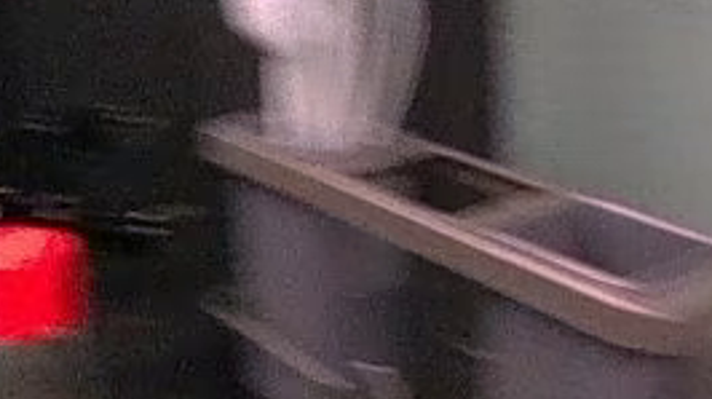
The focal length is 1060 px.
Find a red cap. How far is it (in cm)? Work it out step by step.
Position in the image: (6, 282)
Opposite edges: (10, 226), (10, 341)
Size in pixels = 341 - 226 = 115 px
True size ~ 3.2 cm
Depth = focal length * true size / size in pixels = 1060 * 3.2 / 115 = 29.5 cm
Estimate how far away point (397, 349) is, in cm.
45.5
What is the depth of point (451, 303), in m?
0.645
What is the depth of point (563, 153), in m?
1.075
